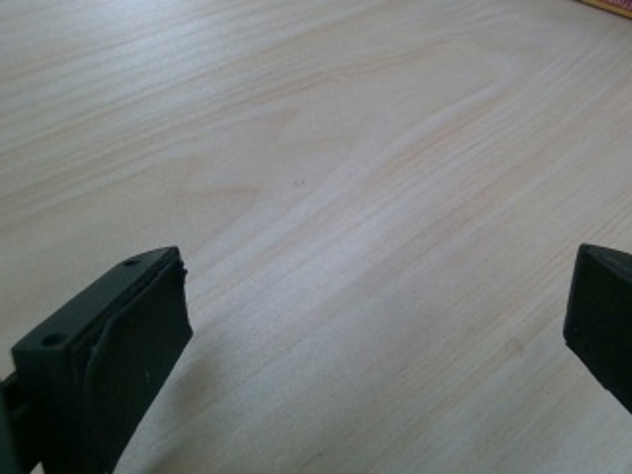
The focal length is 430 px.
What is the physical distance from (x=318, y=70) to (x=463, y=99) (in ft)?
0.195

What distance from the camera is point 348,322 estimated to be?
0.415 feet

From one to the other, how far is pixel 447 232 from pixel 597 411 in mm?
69

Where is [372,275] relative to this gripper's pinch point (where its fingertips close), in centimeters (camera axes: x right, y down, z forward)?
(0.3, 0.4, 2.1)

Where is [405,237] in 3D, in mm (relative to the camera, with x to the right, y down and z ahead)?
(30, 0, 141)

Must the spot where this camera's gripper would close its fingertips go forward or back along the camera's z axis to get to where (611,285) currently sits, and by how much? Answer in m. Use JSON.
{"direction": "back", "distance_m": 0.035}

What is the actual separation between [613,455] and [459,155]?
106mm

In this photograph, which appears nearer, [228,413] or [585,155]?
[228,413]

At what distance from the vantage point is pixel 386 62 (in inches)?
6.92

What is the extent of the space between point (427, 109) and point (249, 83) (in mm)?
69

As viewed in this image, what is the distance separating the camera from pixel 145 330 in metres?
0.078

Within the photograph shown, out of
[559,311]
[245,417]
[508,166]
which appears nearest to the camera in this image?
[245,417]

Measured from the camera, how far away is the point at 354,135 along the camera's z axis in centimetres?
15.7

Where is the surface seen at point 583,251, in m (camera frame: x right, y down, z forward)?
(0.055, 0.003, 0.085)

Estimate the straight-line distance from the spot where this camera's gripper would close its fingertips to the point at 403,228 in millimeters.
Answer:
35

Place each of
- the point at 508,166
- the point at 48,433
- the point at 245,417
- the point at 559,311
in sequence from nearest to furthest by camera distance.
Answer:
the point at 48,433
the point at 245,417
the point at 559,311
the point at 508,166

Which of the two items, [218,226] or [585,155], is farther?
[585,155]

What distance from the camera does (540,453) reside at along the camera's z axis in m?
0.116

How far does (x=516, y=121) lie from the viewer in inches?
6.70

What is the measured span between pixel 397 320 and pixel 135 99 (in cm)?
11.8

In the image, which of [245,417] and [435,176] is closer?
[245,417]

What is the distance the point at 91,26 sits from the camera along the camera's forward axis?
165mm

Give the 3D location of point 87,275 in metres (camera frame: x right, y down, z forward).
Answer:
(-0.065, 0.011, 0.125)

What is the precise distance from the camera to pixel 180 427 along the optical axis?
0.110 metres

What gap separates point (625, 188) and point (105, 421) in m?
0.186

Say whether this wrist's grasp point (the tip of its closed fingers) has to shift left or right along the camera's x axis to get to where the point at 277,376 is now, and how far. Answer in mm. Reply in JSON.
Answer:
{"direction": "left", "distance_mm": 25}

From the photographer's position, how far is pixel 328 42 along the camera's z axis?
177mm
